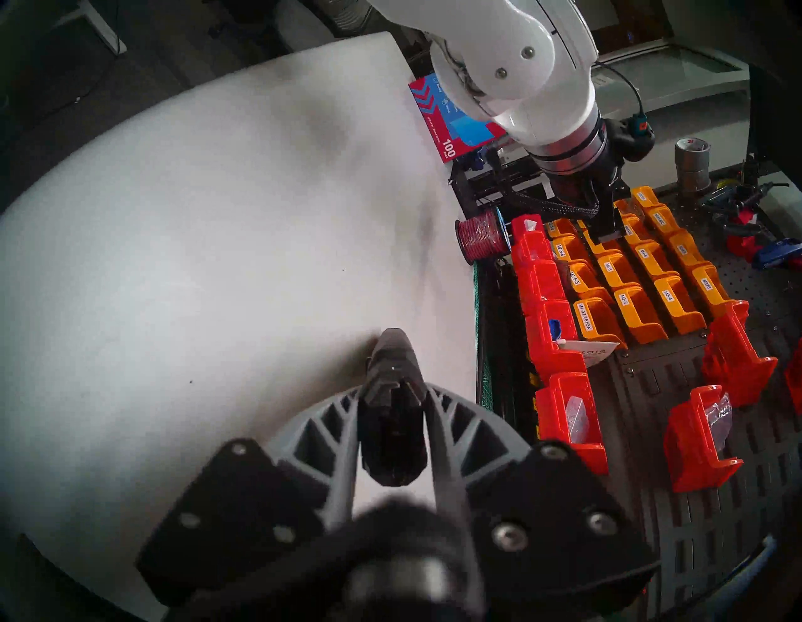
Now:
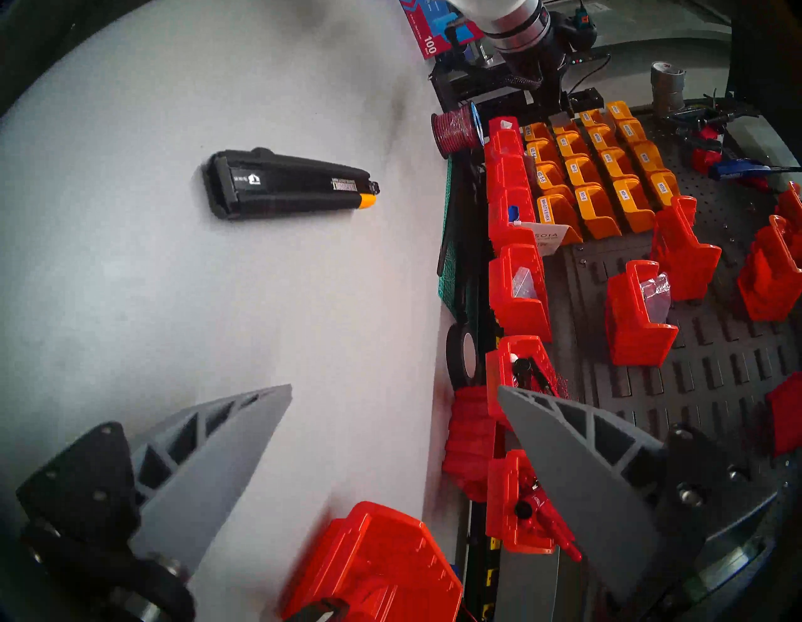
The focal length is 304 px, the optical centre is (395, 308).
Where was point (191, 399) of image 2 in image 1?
out of view
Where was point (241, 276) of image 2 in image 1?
hidden
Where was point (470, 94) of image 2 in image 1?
[488, 191]
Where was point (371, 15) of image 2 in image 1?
[393, 126]
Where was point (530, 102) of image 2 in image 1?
[551, 195]
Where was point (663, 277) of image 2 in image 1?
[725, 399]
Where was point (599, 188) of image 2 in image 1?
[639, 289]
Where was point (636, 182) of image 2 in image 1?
[677, 279]
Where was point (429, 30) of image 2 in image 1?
[447, 133]
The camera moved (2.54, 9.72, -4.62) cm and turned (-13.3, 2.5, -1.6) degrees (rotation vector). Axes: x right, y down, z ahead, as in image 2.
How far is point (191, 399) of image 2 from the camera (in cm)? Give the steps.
Same point in image 1: out of view, so can't triangulate
Estimated depth ≈ 14.6 cm
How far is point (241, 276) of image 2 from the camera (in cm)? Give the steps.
Same point in image 1: hidden, so can't triangulate
Estimated depth ≈ 18.3 cm
